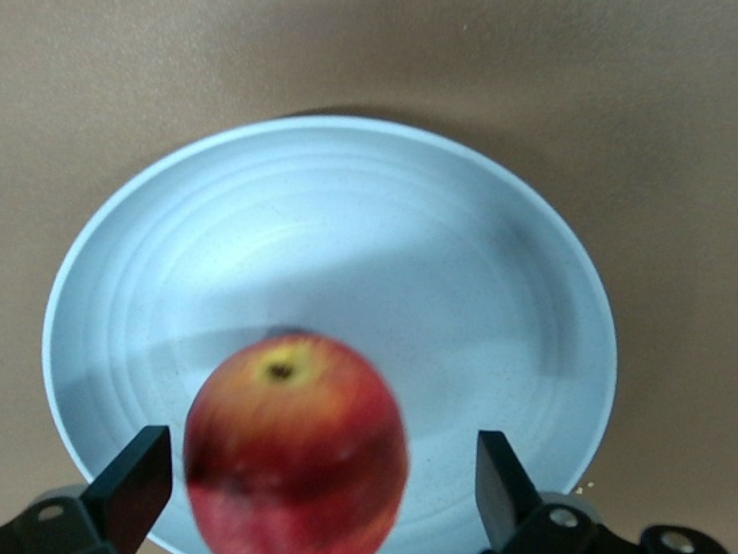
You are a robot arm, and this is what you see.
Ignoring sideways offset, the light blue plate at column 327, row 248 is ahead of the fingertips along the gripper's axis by 28 millimeters.
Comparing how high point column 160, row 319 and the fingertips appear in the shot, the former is higher.
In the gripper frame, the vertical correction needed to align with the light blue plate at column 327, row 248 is 66 millimeters up.
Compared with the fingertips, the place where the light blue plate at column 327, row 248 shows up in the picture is higher.
